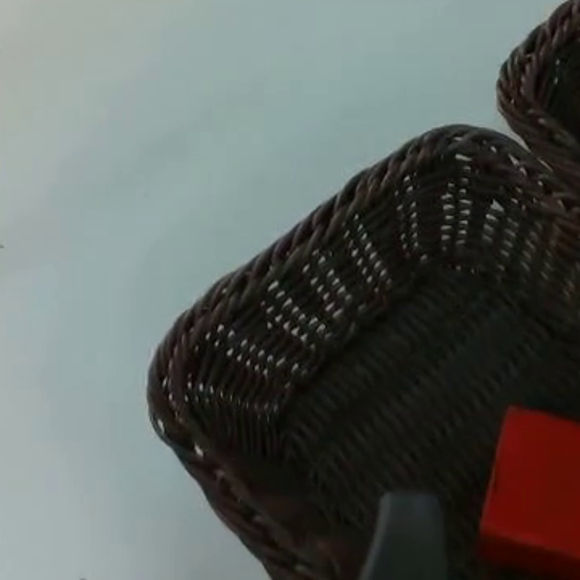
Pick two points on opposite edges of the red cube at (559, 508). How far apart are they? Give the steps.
Actual size ~ 6.0 cm
Edge pixels: (545, 575), (578, 424)
Size in pixels = sqrt((578 - 545)**2 + (575 - 424)**2) = 155 px
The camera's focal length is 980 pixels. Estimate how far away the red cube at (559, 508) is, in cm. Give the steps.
Depth = focal length * actual size / size in pixels = 980 * 6.0 / 155 = 37.9 cm
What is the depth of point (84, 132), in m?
0.53
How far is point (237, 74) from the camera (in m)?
0.54
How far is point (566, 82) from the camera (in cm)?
45.0
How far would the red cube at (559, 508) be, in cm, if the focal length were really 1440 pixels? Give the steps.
Depth = focal length * actual size / size in pixels = 1440 * 6.0 / 155 = 55.7 cm
